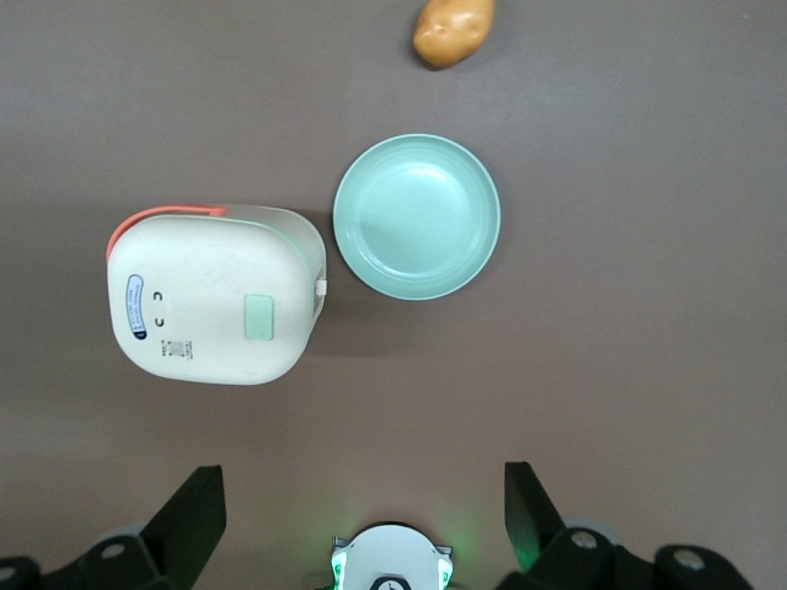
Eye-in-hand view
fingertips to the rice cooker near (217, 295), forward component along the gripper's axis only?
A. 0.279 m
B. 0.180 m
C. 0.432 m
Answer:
A. 0.279 m
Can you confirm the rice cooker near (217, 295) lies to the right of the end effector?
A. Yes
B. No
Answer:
B. No
